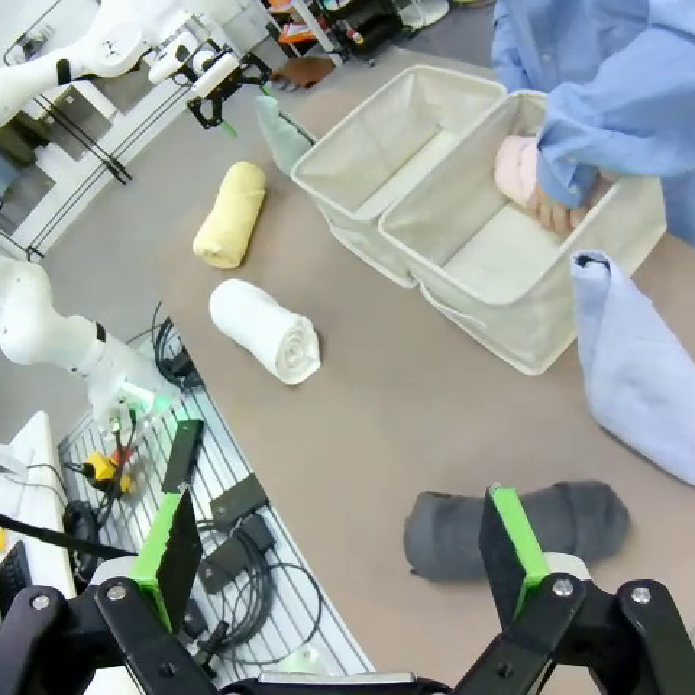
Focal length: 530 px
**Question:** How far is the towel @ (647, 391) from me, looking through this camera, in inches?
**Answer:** roughly 15.7 in

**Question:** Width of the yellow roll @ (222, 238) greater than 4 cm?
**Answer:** yes

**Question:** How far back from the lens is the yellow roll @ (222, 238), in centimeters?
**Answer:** roughly 88.9 cm

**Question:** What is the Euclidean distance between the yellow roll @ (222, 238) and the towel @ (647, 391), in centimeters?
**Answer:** roughly 71.5 cm

